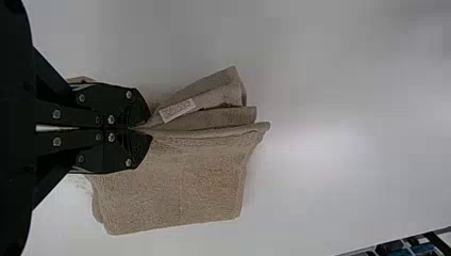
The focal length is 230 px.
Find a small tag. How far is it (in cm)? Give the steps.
Pixel: (176, 110)
Opposite edges: (162, 116), (194, 101)
Apparent size = sqrt((194 - 162)^2 + (116 - 101)^2) = 35 px
Physical size: about 3.0 cm
Depth = focal length * physical size / apparent size = 230 * 3.0 / 35 = 19.7 cm
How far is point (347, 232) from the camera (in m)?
0.468
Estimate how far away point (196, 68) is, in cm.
25.4
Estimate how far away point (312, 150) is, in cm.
34.5
